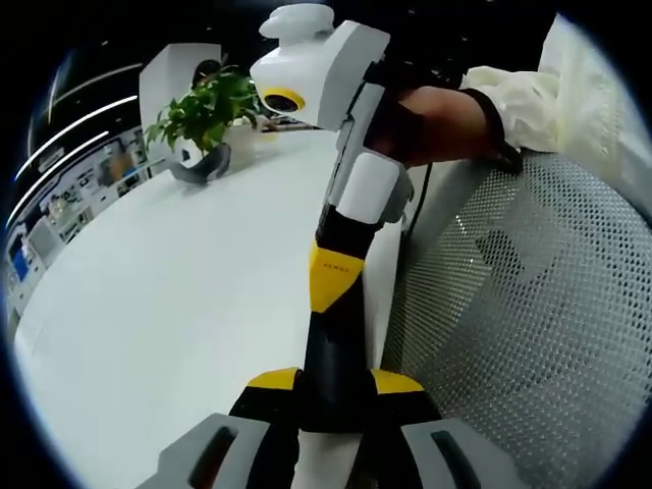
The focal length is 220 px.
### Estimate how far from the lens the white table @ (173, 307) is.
Depth: 16.1 cm.

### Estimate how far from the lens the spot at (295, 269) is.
Depth: 20.1 cm.

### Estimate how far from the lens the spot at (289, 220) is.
Depth: 27.4 cm.

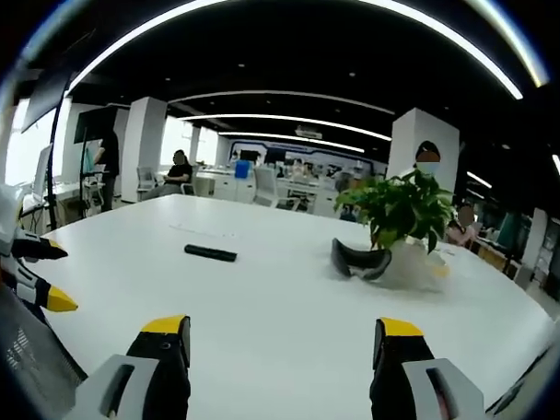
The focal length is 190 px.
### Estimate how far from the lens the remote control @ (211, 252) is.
Depth: 47.6 cm.

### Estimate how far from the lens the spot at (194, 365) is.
Depth: 17.0 cm.

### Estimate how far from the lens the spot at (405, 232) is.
Depth: 41.0 cm.

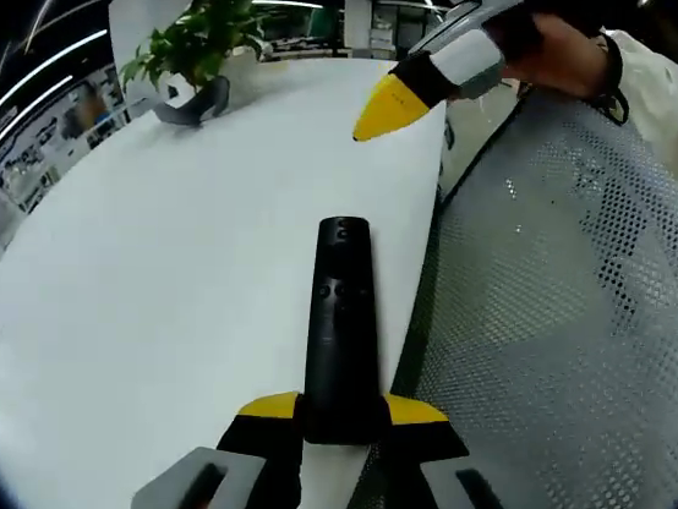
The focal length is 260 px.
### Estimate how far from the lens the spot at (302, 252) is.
Depth: 19.0 cm.

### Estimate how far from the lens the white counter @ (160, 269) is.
Depth: 18.4 cm.

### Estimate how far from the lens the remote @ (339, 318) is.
Depth: 12.5 cm.

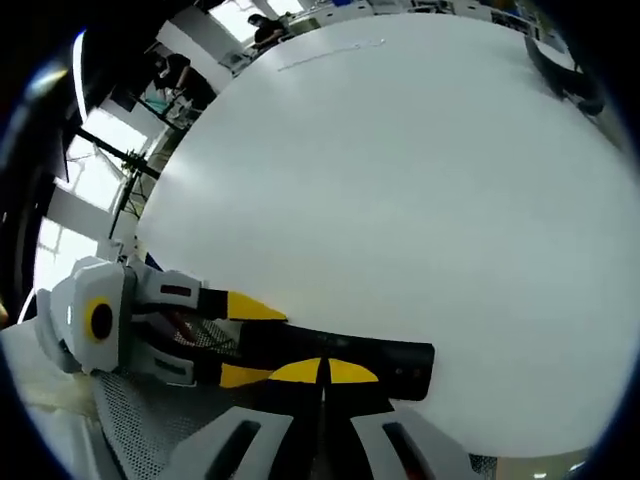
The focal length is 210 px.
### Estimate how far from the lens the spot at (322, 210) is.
Depth: 18.7 cm.

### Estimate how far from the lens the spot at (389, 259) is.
Depth: 14.7 cm.

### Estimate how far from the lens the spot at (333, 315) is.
Depth: 15.4 cm.

